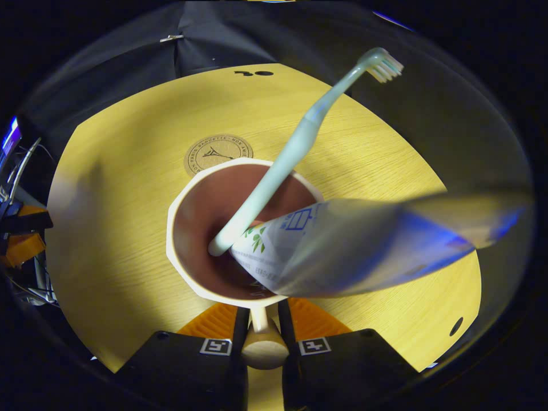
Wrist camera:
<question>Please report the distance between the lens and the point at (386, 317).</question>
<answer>137 millimeters</answer>
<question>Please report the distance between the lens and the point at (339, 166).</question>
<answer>231 millimeters</answer>
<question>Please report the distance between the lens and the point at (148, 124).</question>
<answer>269 millimeters</answer>
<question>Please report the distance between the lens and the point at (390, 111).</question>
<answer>274 millimeters</answer>
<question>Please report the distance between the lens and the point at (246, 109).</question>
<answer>287 millimeters</answer>
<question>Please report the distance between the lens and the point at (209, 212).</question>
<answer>119 millimeters</answer>
